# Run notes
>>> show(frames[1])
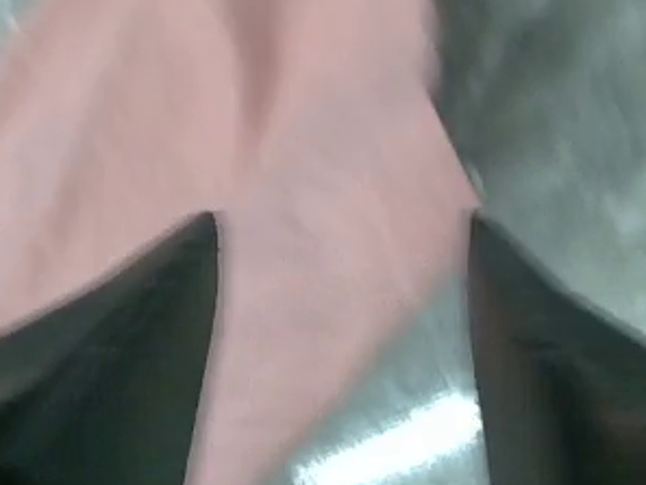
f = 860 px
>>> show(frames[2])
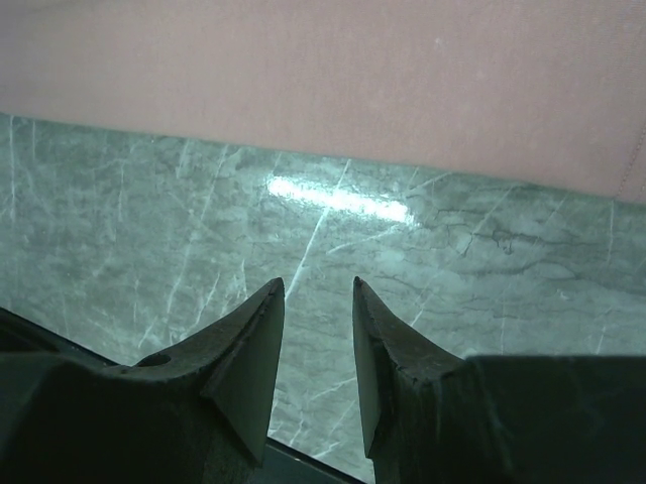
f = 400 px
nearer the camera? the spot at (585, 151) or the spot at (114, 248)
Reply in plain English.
The spot at (585, 151) is closest.
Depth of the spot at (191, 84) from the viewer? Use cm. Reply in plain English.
About 23.3 centimetres.
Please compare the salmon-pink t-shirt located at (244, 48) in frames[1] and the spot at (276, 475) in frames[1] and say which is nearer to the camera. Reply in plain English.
The salmon-pink t-shirt located at (244, 48) in frames[1], I think.
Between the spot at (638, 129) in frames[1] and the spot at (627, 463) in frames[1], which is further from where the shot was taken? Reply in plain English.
The spot at (638, 129) in frames[1] is further away.
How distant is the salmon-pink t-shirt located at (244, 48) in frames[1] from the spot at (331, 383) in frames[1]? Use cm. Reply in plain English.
Around 13.0 centimetres.
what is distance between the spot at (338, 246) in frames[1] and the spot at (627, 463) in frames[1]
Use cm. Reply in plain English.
About 25.7 centimetres apart.
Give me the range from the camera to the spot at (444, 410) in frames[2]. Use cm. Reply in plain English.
Depth: 4.2 centimetres.
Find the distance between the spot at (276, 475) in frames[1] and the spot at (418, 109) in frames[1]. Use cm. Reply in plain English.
approx 16.0 centimetres
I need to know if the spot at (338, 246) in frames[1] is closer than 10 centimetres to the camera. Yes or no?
No
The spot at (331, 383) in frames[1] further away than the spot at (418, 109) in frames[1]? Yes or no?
Yes
